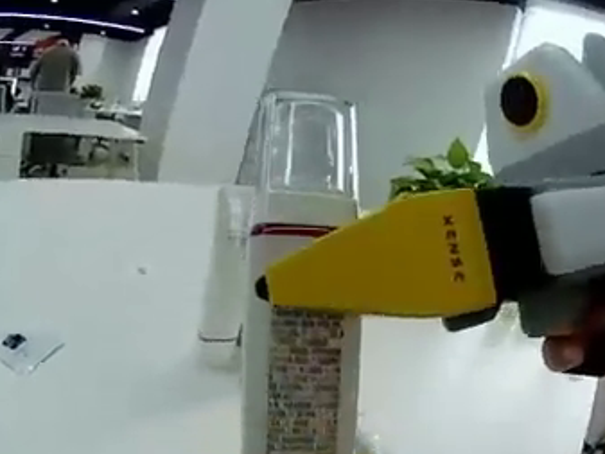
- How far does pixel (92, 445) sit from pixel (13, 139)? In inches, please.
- 84.3 inches.
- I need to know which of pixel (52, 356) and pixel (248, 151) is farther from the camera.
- Pixel (248, 151).
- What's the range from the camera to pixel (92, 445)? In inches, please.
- 8.6 inches.
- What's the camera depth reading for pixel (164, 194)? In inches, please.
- 37.8 inches.
